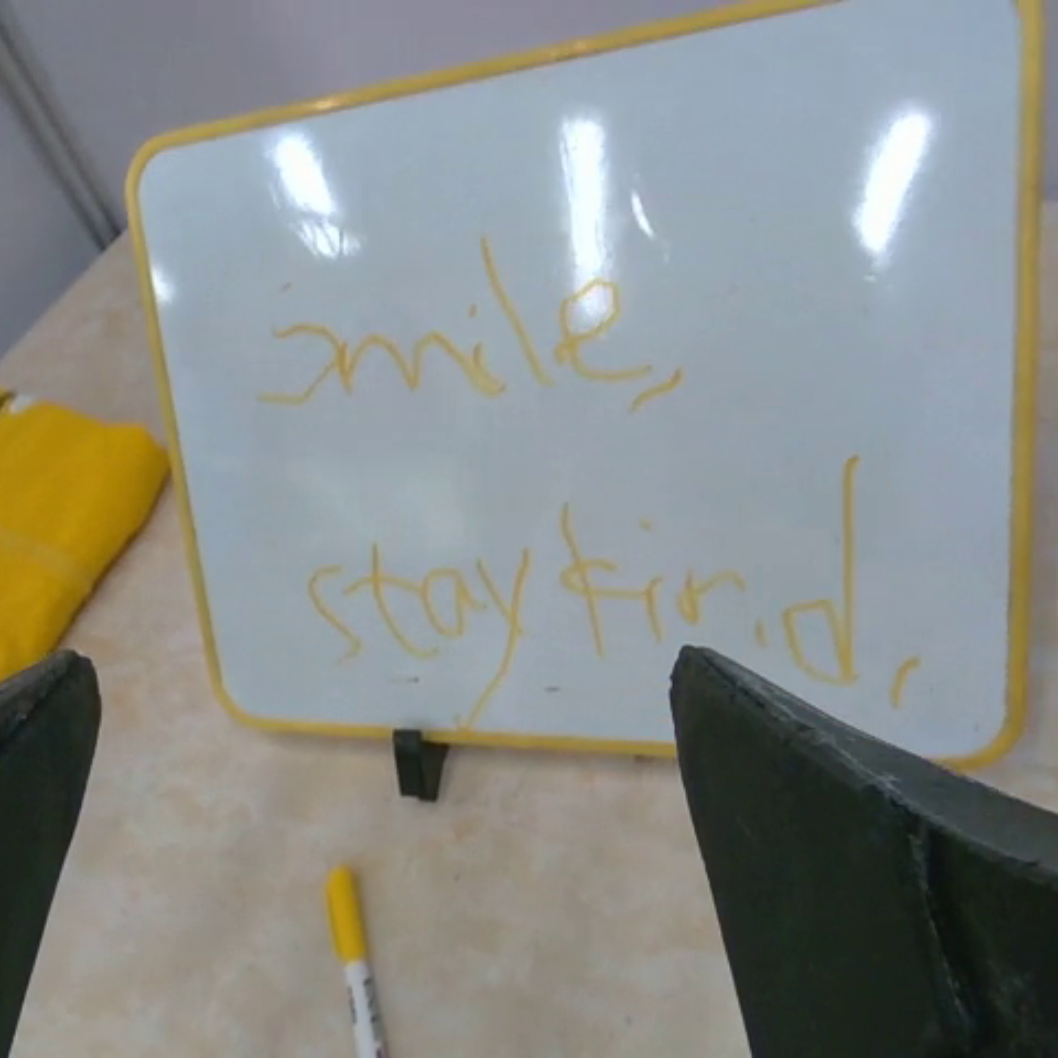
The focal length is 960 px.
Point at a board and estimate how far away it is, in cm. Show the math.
Position in the image: (587, 296)
Opposite edges: (158, 367), (1031, 383)
Apparent span = sqrt((1031 - 158)**2 + (383 - 367)**2) = 873 px
True span ~ 34.6 cm
Depth = focal length * true span / apparent span = 960 * 34.6 / 873 = 38.0 cm
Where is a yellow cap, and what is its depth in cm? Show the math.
Position in the image: (342, 887)
Opposite edges: (338, 867), (351, 961)
Apparent span = sqrt((351 - 338)**2 + (961 - 867)**2) = 95 px
True span ~ 3.9 cm
Depth = focal length * true span / apparent span = 960 * 3.9 / 95 = 39.4 cm
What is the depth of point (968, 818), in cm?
8.4
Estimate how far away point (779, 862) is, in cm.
10.9
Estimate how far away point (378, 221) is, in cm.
38.4
